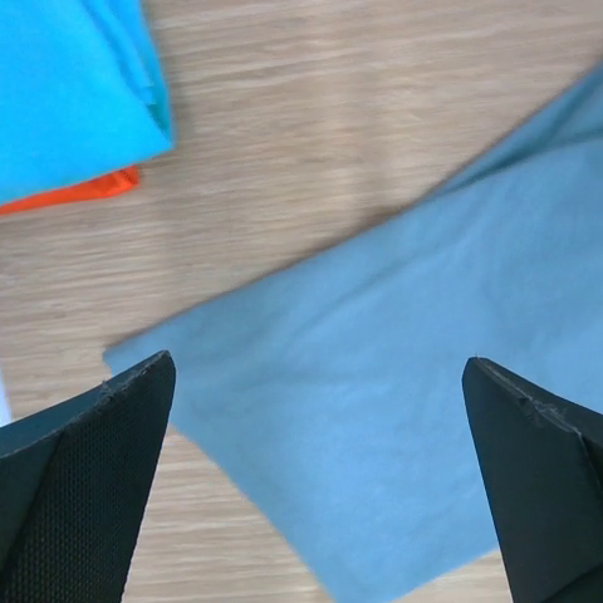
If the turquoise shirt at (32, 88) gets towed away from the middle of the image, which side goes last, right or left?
Right

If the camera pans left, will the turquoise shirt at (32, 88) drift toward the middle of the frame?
Yes

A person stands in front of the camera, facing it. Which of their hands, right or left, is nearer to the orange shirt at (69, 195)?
Right

